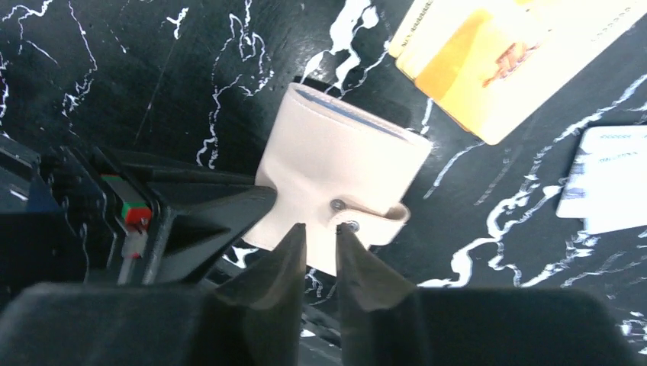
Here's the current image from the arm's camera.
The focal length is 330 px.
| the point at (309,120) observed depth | 162 millimetres |
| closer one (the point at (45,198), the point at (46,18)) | The point at (45,198) |
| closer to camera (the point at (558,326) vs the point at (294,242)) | The point at (558,326) |
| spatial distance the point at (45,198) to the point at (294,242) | 102 millimetres |
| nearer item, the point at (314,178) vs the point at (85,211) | The point at (85,211) |
